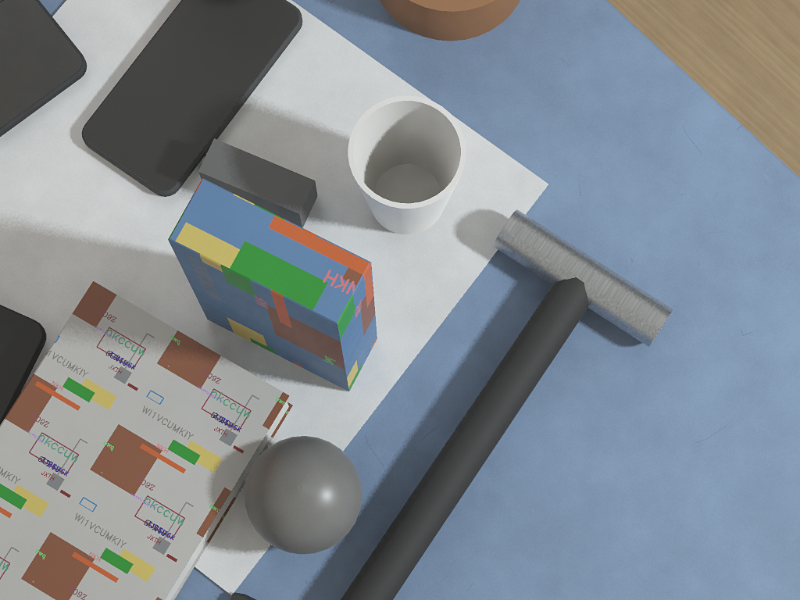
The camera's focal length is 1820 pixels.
the ball near 302,494 distance to camera (centimetres): 100
depth reading for the phone near 188,87 (centimetres): 111
depth at the box near 277,283 (centimetres): 90
the box near 277,283 distance from the block near 260,182 (centimetres): 18
distance camera to the block near 260,182 (centimetres): 107
depth to the spot at pixel 64,490 (centimetres): 103
3D distance between the ball near 302,494 and the spot at pixel 222,127 (centimetres): 25
